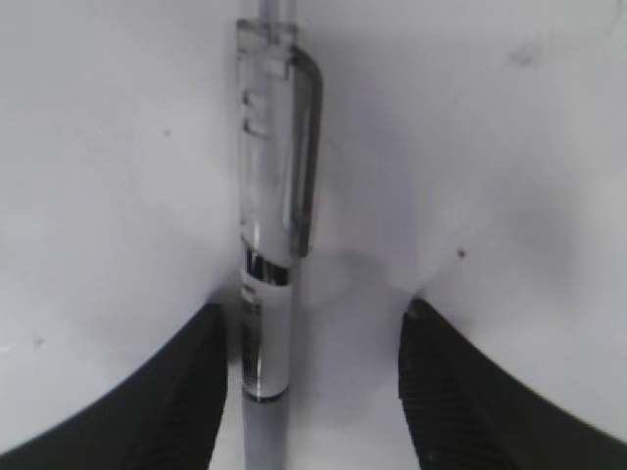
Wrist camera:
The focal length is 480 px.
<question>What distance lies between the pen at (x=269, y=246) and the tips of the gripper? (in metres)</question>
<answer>0.031 metres.</answer>
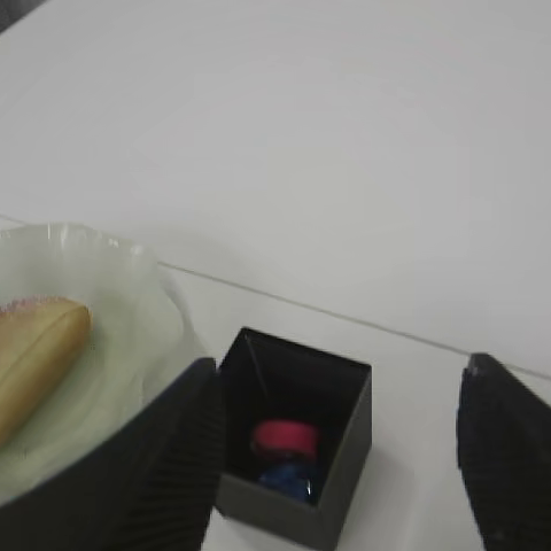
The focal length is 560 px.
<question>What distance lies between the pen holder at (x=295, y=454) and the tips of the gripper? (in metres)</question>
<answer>0.201 metres.</answer>
